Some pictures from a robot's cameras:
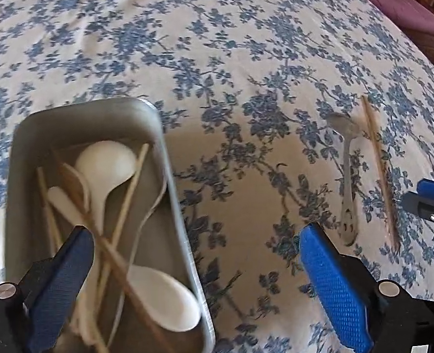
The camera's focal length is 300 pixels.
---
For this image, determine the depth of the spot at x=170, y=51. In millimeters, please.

The spot at x=170, y=51 is at a depth of 354 millimeters.

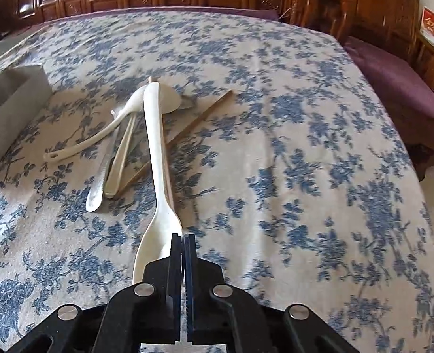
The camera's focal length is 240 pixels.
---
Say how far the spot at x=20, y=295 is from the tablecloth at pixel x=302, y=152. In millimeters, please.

The straight-line distance between the spot at x=20, y=295 and the tablecloth at pixel x=302, y=152 is 310 millimeters.

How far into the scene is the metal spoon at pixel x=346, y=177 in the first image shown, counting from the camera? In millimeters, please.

The estimated depth of the metal spoon at pixel x=346, y=177 in the first image shown from the camera is 286 millimeters.

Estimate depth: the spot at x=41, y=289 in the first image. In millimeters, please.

The camera sees the spot at x=41, y=289 in the first image at a depth of 75 millimeters.

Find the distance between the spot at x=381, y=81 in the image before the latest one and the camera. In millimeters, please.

The spot at x=381, y=81 in the image before the latest one sits 393 millimeters from the camera.

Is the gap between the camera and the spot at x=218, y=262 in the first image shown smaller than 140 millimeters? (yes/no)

No.

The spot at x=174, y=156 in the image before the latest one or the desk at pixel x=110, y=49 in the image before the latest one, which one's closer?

In the depth comparison of the desk at pixel x=110, y=49 in the image before the latest one and the spot at x=174, y=156 in the image before the latest one, the closer one is the spot at x=174, y=156 in the image before the latest one.

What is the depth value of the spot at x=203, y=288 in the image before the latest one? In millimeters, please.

The range from the camera to the spot at x=203, y=288 in the image before the latest one is 220 millimeters.

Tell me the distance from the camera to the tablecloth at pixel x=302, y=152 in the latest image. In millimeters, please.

Along the camera's viewing axis, the tablecloth at pixel x=302, y=152 in the latest image is 258 millimeters out.

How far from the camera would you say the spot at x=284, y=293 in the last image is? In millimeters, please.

The range from the camera to the spot at x=284, y=293 in the last image is 165 millimeters.

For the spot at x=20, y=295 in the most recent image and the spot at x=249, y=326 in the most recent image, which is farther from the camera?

Between the spot at x=249, y=326 in the most recent image and the spot at x=20, y=295 in the most recent image, the one that lies farther from the camera is the spot at x=20, y=295 in the most recent image.

